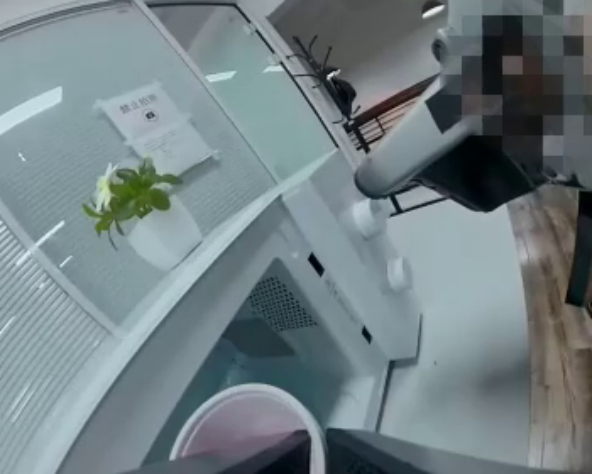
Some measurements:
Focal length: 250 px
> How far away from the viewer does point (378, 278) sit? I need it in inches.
About 9.6 inches
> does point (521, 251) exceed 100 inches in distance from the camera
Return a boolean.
False
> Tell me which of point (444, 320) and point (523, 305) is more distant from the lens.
Point (444, 320)
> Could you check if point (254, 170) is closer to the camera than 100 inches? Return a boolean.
True
